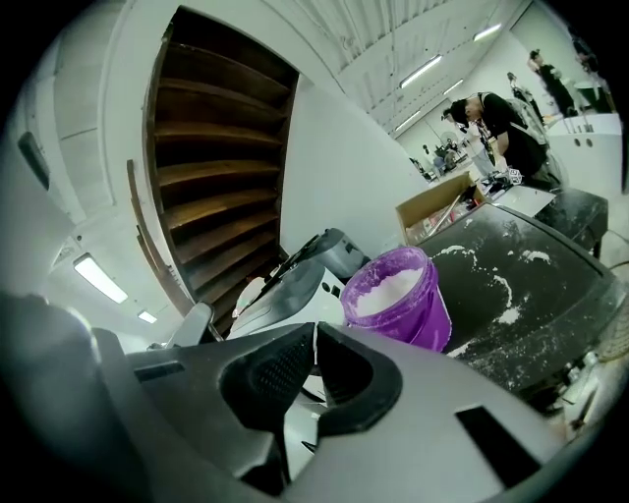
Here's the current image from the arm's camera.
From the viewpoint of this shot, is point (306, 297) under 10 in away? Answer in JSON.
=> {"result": false}
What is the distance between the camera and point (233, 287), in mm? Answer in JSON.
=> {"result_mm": 1490}
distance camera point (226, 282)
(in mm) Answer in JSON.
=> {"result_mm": 1429}
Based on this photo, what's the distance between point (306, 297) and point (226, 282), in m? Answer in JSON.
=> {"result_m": 1.271}
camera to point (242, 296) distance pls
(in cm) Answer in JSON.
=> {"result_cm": 70.2}
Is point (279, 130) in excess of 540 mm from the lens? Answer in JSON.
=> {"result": true}
